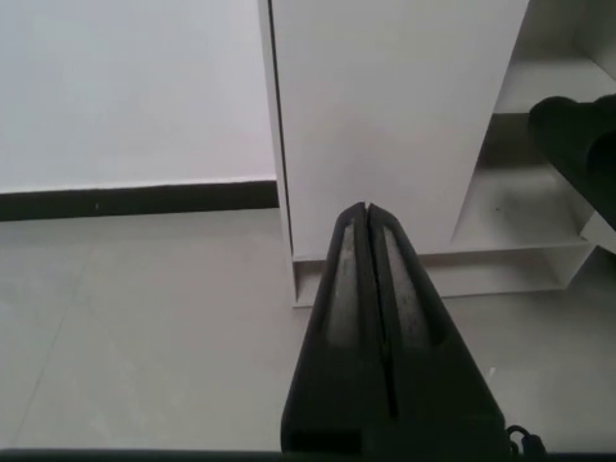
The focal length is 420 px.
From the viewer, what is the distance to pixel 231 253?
88.7 cm

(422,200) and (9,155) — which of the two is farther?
(9,155)

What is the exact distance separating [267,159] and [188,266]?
0.902ft

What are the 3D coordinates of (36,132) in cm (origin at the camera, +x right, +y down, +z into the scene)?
(-52.1, -18.9, 83.1)

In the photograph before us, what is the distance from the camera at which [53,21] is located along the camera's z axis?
2.294 ft

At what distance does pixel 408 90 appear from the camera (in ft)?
1.603

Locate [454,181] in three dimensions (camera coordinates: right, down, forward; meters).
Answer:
(0.214, -0.072, 0.597)

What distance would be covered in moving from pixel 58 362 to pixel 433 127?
0.743 metres

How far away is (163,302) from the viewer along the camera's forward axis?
0.825m

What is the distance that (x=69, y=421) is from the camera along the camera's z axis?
69.1cm

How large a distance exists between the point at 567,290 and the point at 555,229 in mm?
167

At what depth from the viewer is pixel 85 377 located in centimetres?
73.8

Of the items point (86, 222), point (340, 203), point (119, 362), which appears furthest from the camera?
point (86, 222)

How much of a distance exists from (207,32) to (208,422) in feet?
2.124

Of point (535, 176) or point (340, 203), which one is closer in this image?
point (340, 203)

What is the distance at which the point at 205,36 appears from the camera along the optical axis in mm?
720

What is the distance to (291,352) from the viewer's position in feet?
2.467

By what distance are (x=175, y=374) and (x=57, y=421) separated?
0.192 meters

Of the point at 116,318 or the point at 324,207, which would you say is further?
the point at 116,318

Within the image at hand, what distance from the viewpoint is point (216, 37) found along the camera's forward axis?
0.722 m

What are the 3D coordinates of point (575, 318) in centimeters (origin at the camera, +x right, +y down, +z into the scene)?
(52.2, 17.2, 77.8)

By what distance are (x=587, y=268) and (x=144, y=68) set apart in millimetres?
955

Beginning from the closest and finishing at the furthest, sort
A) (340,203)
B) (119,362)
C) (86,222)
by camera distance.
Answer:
1. (340,203)
2. (119,362)
3. (86,222)
